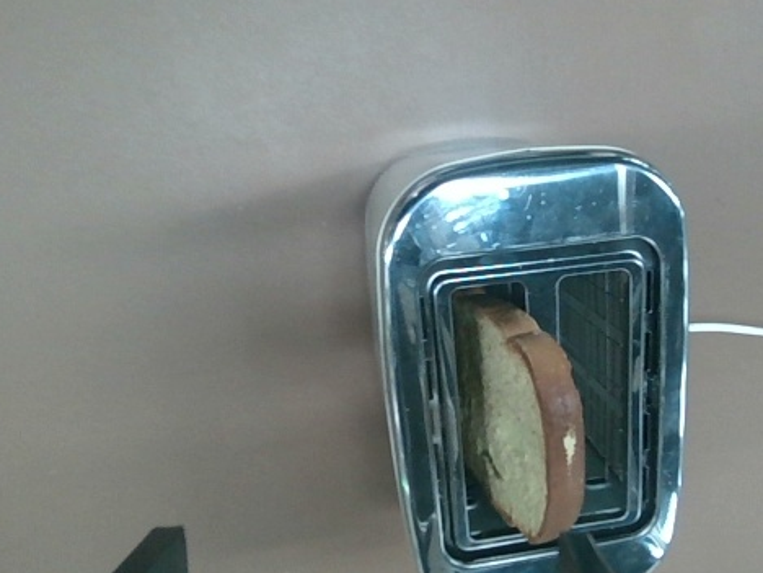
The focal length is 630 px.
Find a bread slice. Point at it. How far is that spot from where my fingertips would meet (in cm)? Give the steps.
Where the fingertips would meet: at (379, 546), depth ≈ 16.4 cm
Bread slice: at (520, 399), depth ≈ 27.9 cm
Ahead = object depth - fingertip depth = 27.9 - 16.4 = 11.5 cm
Right of the fingertips ≈ 5.5 cm
Down from the fingertips ≈ -2.3 cm
Distance = √(ahead² + right² + down²) = √(11.5² + 5.5² + (-2.3)²) = 13.0 cm
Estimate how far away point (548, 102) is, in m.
0.455
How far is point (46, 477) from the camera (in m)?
0.484
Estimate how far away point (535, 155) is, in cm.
29.1
